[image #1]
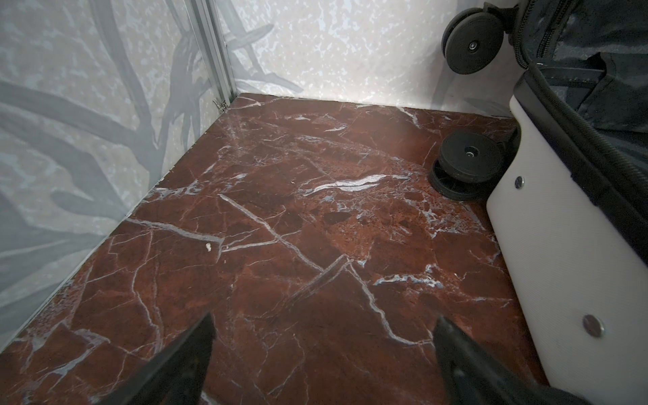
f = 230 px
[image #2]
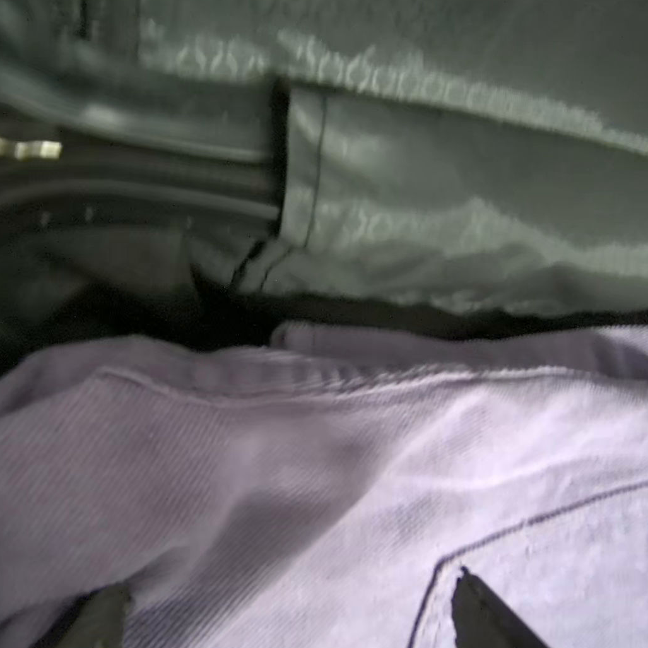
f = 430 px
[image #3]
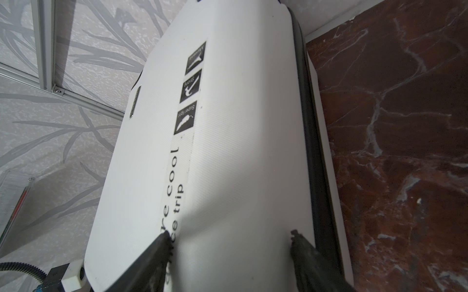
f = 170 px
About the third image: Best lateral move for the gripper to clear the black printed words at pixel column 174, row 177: right.
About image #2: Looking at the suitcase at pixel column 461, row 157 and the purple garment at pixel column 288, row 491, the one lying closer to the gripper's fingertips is the purple garment.
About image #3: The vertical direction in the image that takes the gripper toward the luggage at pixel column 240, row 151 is up.
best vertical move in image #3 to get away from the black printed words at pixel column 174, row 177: down
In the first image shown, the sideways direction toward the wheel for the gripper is right.
